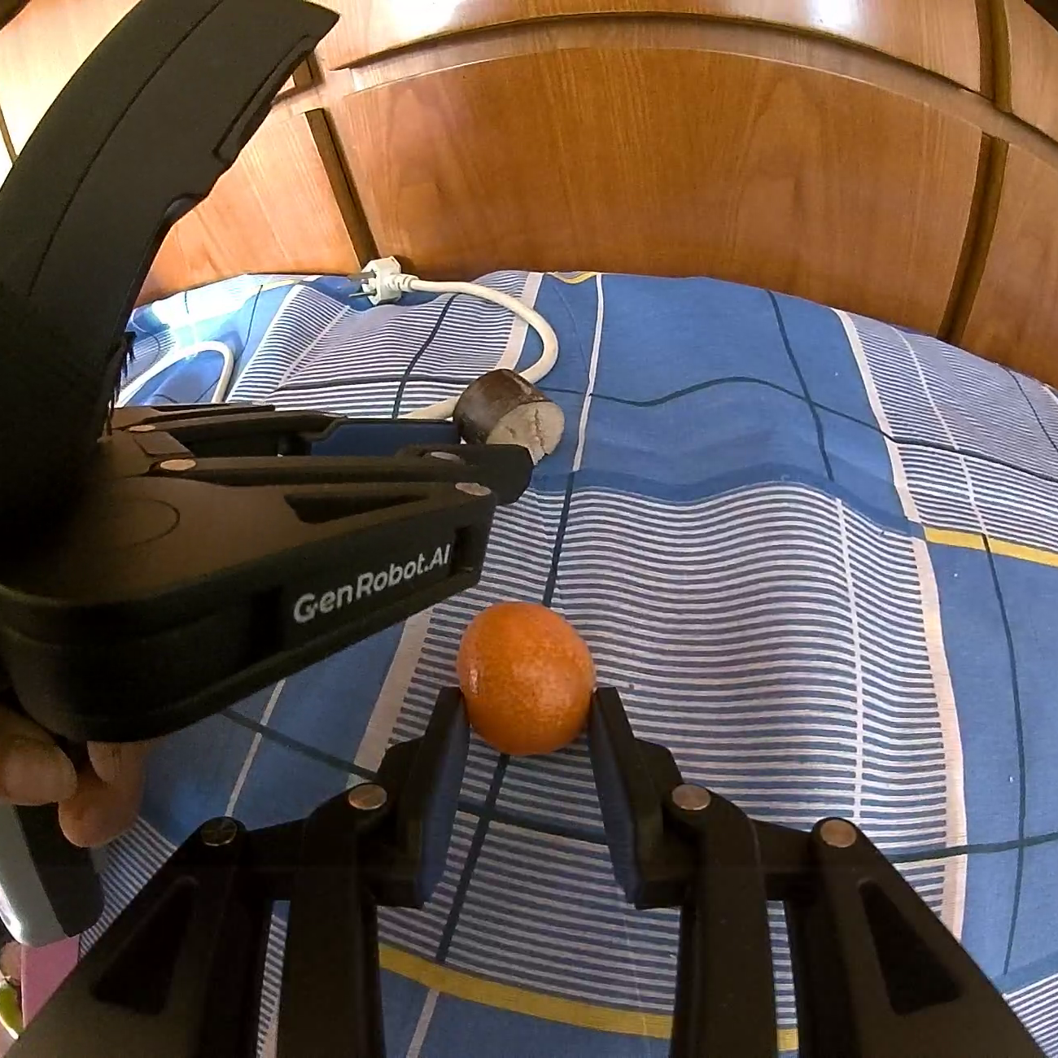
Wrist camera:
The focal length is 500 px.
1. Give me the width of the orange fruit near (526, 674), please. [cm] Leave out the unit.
3.1
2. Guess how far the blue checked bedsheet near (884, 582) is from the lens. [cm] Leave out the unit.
12.7
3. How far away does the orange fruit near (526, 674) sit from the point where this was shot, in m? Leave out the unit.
0.108
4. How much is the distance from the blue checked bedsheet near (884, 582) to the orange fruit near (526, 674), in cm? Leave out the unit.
11.4
